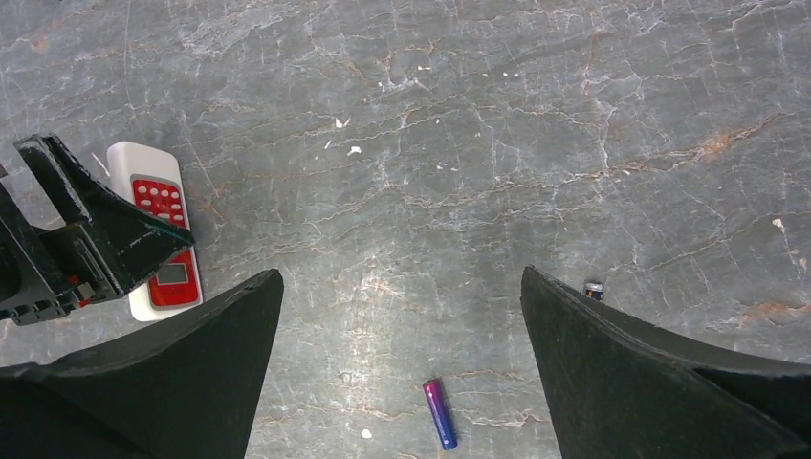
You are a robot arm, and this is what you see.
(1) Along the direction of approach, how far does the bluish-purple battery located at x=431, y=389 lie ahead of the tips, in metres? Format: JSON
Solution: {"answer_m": 0.010}
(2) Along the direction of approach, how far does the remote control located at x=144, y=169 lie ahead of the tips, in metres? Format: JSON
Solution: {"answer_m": 0.152}
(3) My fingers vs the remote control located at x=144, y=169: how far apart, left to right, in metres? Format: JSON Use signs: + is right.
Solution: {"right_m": -0.195}
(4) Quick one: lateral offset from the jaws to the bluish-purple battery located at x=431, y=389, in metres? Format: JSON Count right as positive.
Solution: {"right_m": 0.020}
